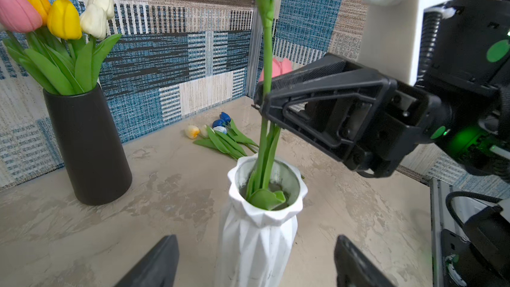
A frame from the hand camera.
Name the side of the white faceted vase located at [258, 231] where the yellow tulip located at [65, 28] is, left or right.
(A) left (B) right
A
Sharing only one half of the picture, right or left, which half would mostly leave out the pink tulip located at [23, 12]?
(A) left (B) right
B
Project the centers of the pink tulip located at [23, 12] and the white faceted vase located at [258, 231] onto the image's horizontal axis. Which end of the resulting interval, left or right, comes from the white faceted vase located at [258, 231]?
(A) right (B) left
A
Would the black vase located at [80, 117] be on the right or left hand side of a person looking over the camera's shoulder?
(A) left (B) right
A
With fake shallow focus locked on the nearest part of the scene, which of the white faceted vase located at [258, 231] or the yellow tulip located at [65, 28] would look crisper?
(A) the yellow tulip (B) the white faceted vase
B
